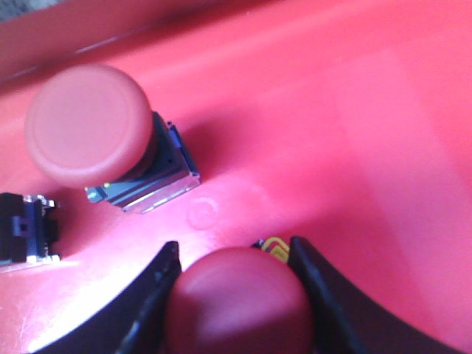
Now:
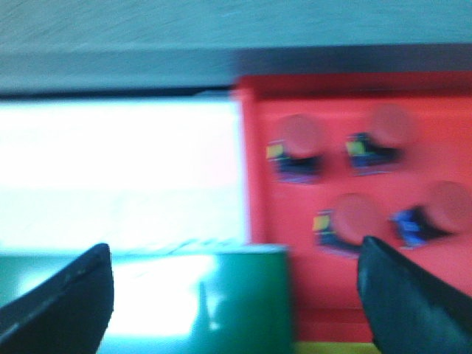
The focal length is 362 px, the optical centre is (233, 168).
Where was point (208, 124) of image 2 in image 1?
out of view
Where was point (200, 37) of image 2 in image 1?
out of view
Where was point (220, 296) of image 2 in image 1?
out of view
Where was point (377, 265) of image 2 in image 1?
on the gripper
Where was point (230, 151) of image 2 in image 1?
out of view
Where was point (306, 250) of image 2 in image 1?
out of view
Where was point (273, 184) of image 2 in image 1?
out of view
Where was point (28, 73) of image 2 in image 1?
out of view
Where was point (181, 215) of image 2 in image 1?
out of view
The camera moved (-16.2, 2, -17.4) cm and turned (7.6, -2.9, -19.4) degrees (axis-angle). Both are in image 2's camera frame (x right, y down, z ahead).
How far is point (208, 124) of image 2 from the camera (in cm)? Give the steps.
In image 1: out of view, so can't triangulate
Depth by eye ≈ 37.9 cm
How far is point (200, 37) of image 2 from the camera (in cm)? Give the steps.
In image 1: out of view, so can't triangulate
Depth by eye ≈ 30.2 cm
